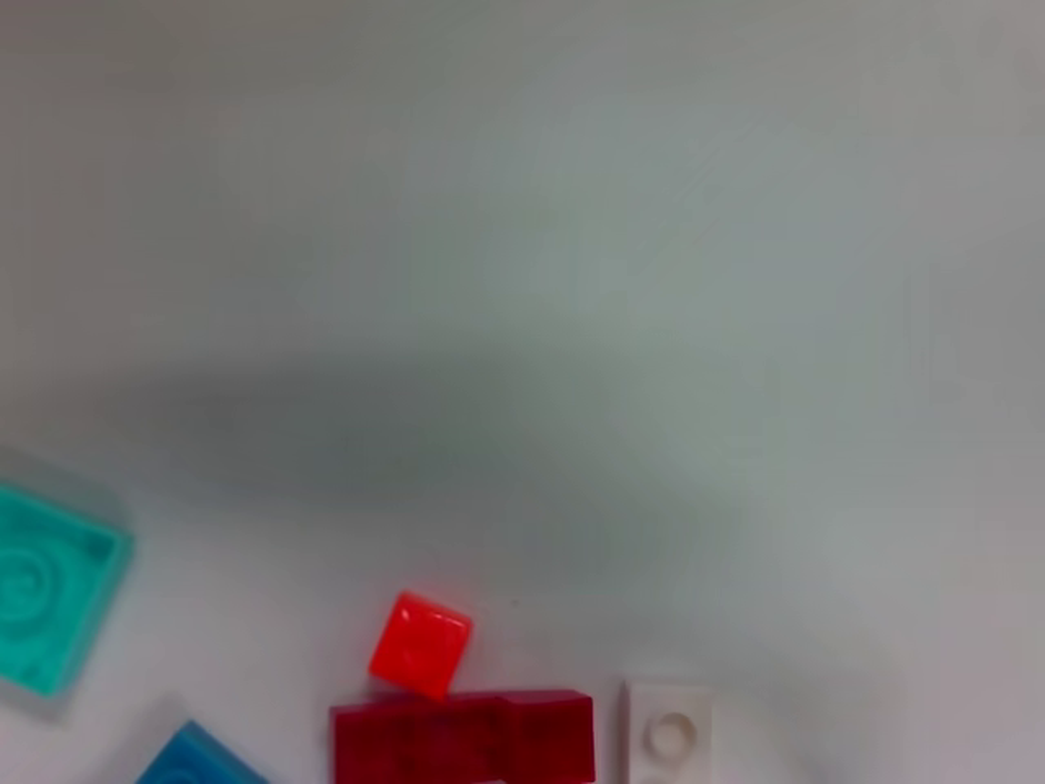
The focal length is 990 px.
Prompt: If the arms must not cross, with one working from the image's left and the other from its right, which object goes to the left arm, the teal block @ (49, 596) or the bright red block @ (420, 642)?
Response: the teal block

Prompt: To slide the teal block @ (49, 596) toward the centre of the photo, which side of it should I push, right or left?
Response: left

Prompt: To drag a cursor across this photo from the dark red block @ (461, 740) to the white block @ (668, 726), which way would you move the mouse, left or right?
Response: right

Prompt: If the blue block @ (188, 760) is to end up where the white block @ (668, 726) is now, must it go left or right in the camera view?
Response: right

